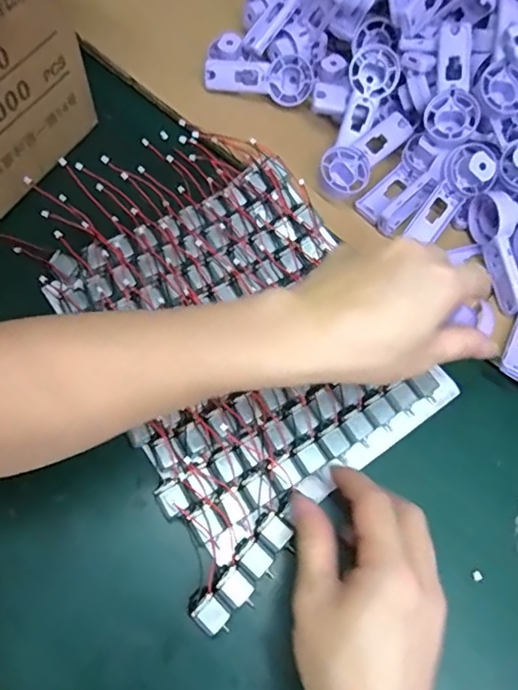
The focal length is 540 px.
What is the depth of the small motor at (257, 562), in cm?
33.7
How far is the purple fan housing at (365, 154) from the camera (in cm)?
43.9
